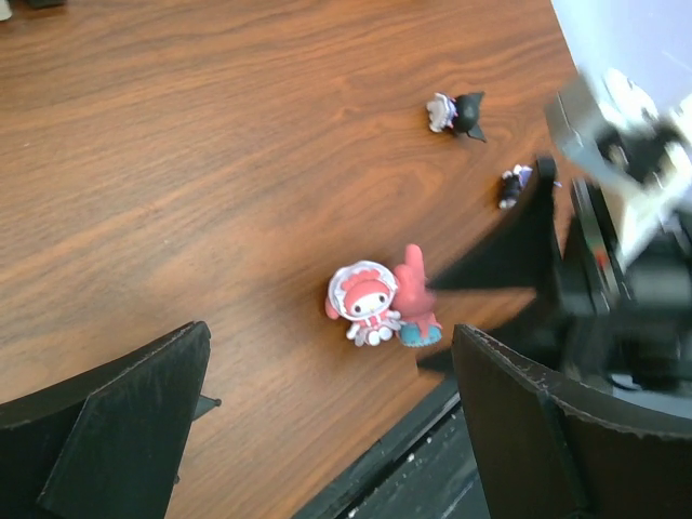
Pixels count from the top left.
the pink bunny-eared toy at 363,287 grasp width (cm) ... 4.8
lens-to-pink bunny-eared toy at 363,287 distance (cm) ... 30.9
